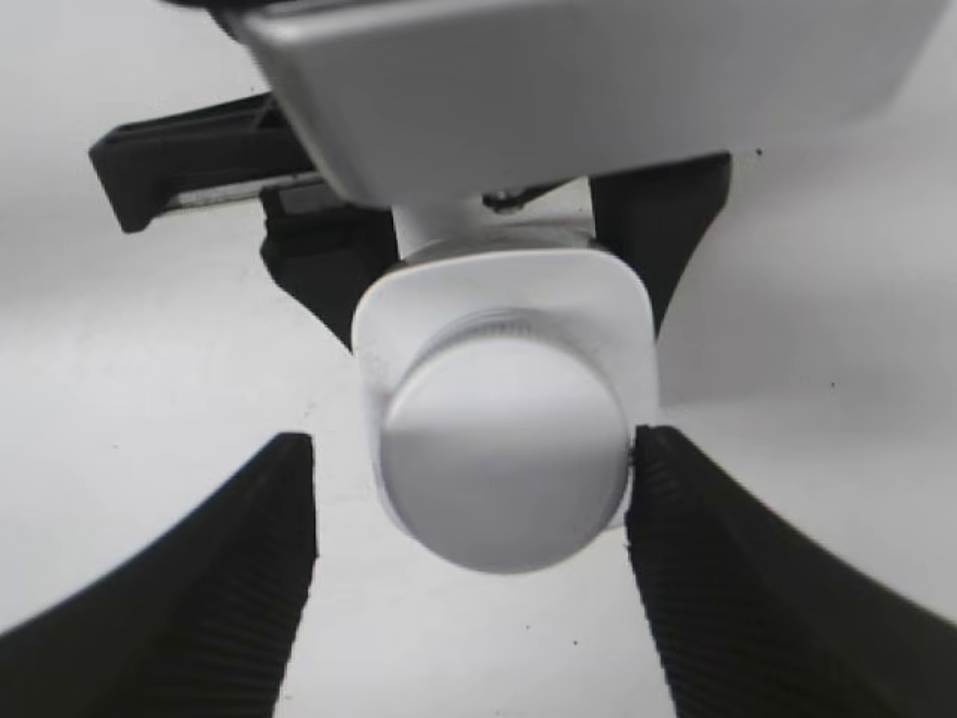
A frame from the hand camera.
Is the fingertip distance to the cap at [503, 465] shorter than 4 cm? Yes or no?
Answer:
yes
